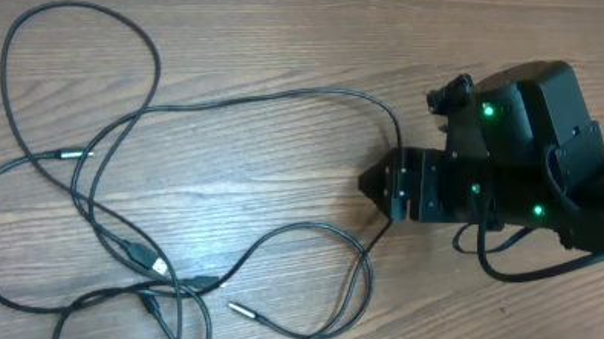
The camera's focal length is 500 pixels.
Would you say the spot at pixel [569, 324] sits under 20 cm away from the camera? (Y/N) N
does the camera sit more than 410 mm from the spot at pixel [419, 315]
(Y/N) Y
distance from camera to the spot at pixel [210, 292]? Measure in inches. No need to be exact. 19 in
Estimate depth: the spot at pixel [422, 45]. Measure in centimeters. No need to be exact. 65 cm
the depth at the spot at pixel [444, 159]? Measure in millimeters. 443 mm
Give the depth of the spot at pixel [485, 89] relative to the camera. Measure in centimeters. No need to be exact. 36 cm
